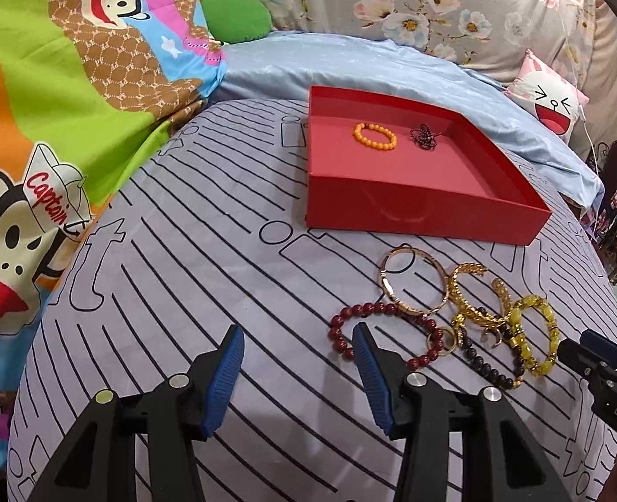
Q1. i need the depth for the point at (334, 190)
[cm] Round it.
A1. 18 centimetres

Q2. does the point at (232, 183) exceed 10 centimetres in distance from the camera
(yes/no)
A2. yes

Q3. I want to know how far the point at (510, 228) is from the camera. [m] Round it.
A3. 0.20 metres

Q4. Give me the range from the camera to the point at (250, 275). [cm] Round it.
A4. 18 centimetres

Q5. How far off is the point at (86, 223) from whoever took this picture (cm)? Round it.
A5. 23 centimetres

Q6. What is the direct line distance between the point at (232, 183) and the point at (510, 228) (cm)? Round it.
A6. 27 centimetres

